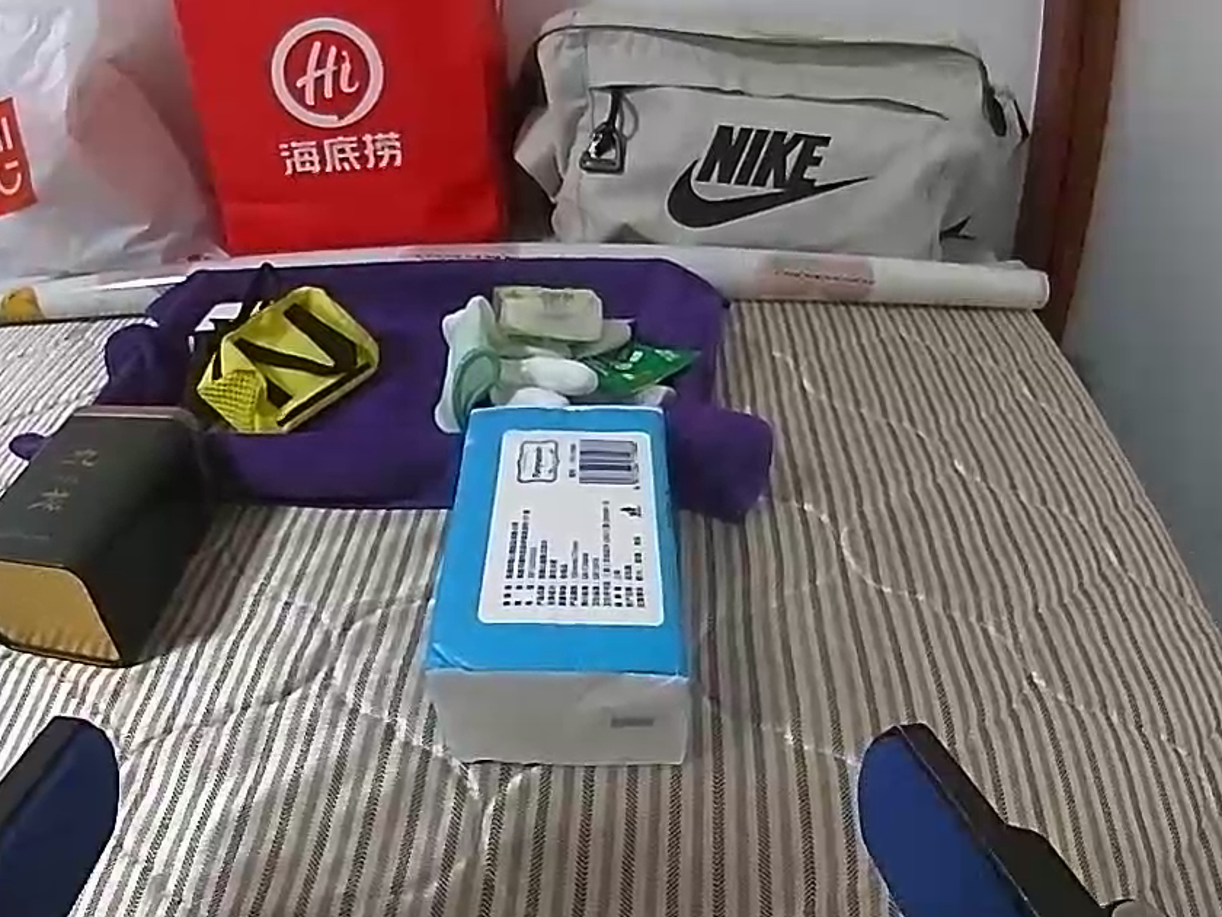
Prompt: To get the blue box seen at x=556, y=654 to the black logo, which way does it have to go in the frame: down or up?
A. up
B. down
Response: A. up

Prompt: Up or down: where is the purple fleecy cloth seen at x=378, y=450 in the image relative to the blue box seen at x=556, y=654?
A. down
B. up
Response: B. up

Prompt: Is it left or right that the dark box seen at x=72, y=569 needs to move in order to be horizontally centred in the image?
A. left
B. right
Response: B. right

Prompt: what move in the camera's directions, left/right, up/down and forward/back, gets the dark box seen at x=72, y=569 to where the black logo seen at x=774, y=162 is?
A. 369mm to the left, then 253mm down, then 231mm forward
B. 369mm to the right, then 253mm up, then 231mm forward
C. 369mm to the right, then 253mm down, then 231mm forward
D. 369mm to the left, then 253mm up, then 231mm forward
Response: B. 369mm to the right, then 253mm up, then 231mm forward

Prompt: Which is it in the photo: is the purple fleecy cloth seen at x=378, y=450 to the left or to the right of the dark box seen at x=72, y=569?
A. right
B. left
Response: A. right

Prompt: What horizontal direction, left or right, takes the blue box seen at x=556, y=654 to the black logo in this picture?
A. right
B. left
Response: A. right

